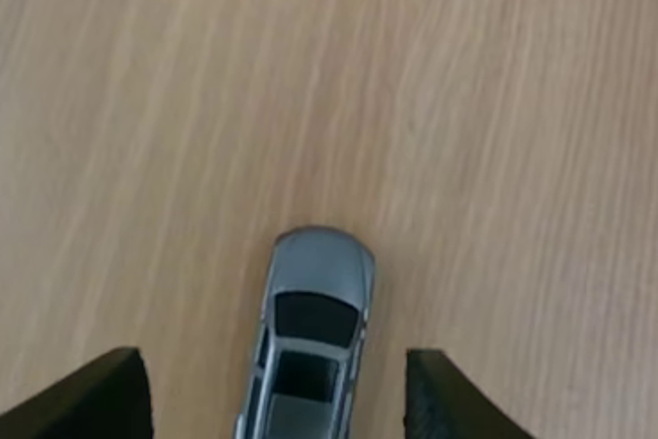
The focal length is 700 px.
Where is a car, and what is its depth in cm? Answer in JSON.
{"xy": [289, 436], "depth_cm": 15.4}
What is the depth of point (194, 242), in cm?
18.1
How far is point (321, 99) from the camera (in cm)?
19.1
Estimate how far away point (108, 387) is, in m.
0.11
